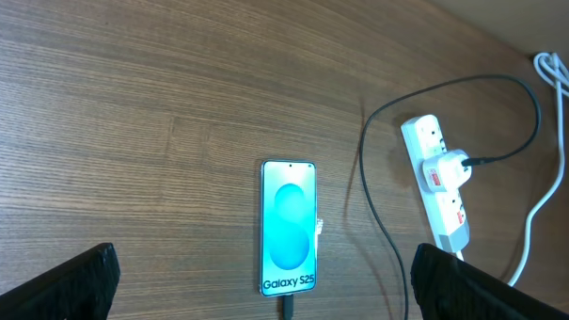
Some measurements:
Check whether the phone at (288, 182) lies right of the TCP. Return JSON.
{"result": true}
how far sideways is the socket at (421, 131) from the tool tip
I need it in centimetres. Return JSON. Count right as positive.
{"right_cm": 22.0}
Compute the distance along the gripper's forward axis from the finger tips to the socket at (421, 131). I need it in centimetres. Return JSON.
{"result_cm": 33.5}
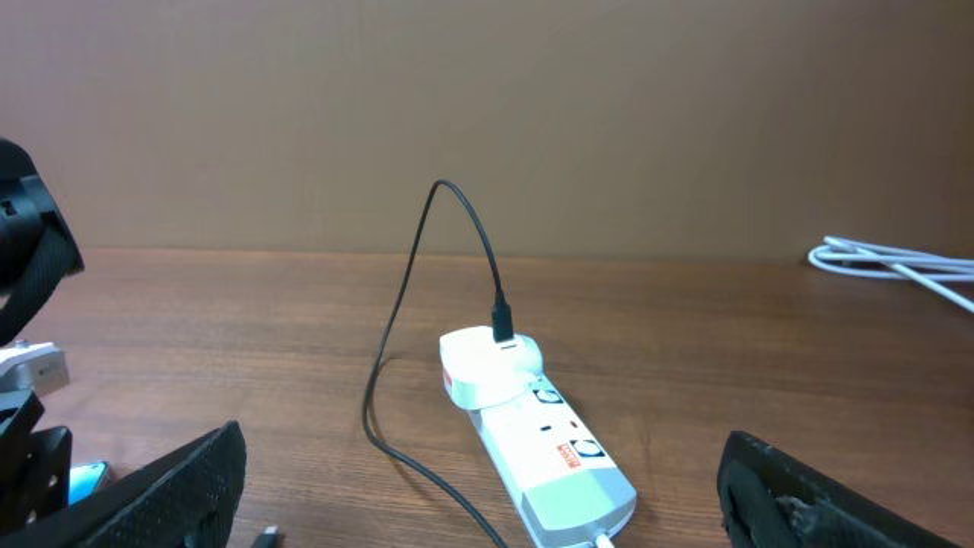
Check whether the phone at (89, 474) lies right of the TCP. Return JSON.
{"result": false}
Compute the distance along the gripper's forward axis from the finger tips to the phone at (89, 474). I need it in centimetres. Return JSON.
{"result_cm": 16.1}
